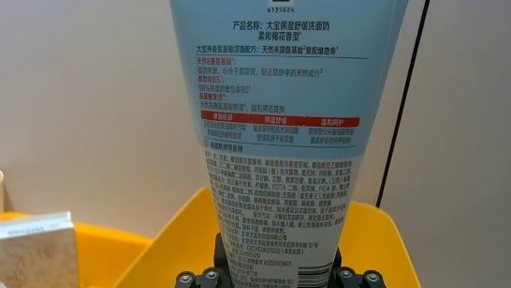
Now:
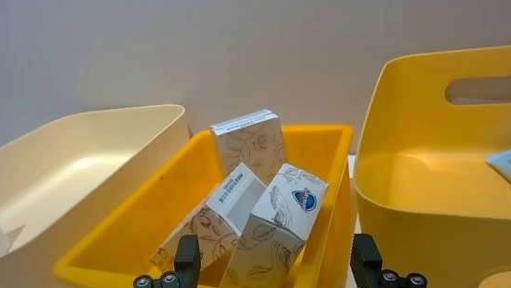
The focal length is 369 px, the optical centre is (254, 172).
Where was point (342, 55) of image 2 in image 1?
[173, 165]
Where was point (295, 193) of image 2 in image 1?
out of view
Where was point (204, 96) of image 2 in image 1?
[31, 167]
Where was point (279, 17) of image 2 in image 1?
[119, 114]
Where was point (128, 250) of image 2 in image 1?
out of view
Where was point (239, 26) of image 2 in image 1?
[78, 111]
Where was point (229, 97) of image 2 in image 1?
[58, 175]
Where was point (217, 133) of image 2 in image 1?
out of view
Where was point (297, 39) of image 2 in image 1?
[133, 139]
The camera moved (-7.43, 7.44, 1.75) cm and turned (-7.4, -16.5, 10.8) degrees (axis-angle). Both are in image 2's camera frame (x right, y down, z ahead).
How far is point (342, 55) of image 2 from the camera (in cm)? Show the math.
Same point in image 1: (173, 165)
Lens distortion: small
Without the rotation = (173, 165) rotated by (7.4, 16.5, -10.8) degrees = (275, 123)
Parallax in y = 123 − 55 = 68 px
Pixels from centre = 123 − 172 = -49 px
Depth = (focal length × move down − pixels from centre × move ahead) / parallax = (369 × 7.44 − (-49) × 1.75) / 68 = (2745.36 − (-85.75)) / 68 = 2831.11 / 68 = 41.6 cm
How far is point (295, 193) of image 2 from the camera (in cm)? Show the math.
Same point in image 1: out of view, so can't triangulate
Estimated depth ≈ 22.3 cm
